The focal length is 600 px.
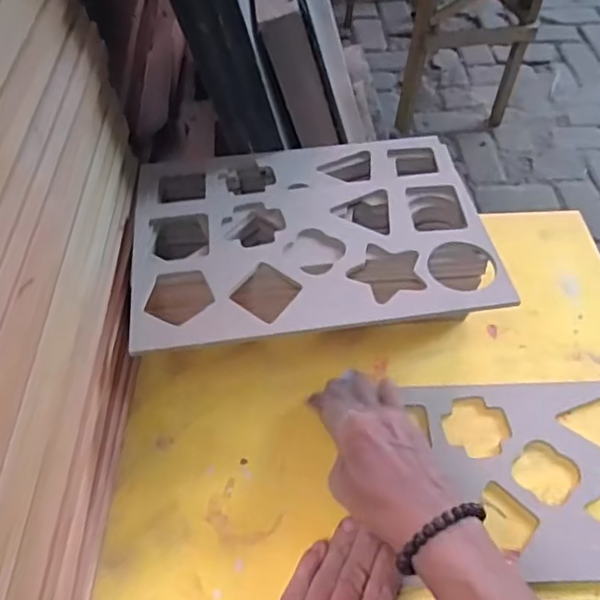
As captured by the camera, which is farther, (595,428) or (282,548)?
(595,428)

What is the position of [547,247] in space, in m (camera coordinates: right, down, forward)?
(0.263, -0.056, 0.641)

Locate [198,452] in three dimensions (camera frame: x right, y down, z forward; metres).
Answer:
(-0.085, 0.127, 0.502)

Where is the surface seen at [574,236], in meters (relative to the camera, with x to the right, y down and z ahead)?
(0.296, -0.068, 0.649)

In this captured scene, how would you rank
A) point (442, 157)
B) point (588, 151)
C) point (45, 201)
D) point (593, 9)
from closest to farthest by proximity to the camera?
point (45, 201) < point (442, 157) < point (588, 151) < point (593, 9)

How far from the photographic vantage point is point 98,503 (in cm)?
45.3

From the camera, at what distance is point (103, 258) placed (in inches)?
18.84

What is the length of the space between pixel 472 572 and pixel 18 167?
352mm

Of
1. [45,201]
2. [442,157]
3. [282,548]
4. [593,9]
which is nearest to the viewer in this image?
[45,201]

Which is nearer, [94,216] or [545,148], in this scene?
[94,216]

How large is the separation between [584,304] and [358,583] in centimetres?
35.4

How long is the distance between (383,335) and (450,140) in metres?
1.246

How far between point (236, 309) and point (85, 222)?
0.420 ft

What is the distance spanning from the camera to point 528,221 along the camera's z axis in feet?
2.192

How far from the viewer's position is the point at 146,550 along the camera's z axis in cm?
45.1

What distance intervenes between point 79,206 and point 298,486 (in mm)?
271

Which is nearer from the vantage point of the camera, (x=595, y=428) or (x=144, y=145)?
(x=595, y=428)

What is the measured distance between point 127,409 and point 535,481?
1.131ft

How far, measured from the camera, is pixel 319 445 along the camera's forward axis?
500 mm

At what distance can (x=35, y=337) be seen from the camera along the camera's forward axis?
34.7cm

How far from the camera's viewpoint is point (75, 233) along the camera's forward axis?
419 millimetres

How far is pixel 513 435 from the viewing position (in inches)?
19.79

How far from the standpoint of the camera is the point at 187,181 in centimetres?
59.6
